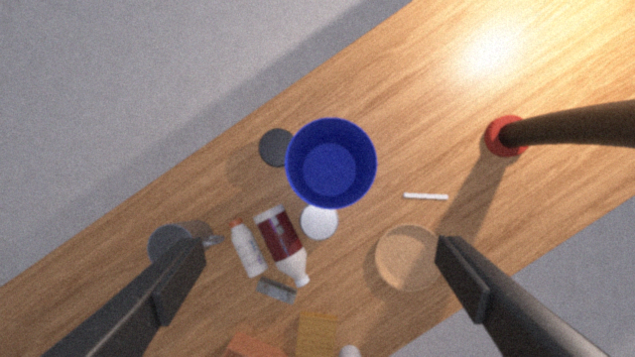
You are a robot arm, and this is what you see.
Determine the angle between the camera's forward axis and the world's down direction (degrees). Approx. 2°.
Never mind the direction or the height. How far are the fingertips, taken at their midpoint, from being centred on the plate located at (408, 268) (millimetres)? Approx. 228 mm.
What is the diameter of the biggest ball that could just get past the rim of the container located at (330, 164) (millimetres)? Approx. 127 mm.
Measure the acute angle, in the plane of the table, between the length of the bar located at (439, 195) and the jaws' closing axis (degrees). Approx. 3°.
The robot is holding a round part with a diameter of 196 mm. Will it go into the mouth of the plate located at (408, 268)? No.
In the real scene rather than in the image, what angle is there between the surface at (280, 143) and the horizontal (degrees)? Approx. 0°.
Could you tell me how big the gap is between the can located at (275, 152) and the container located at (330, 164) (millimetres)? Approx. 16 mm.
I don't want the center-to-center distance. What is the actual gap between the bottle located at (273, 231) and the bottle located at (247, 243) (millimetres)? Approx. 23 mm.
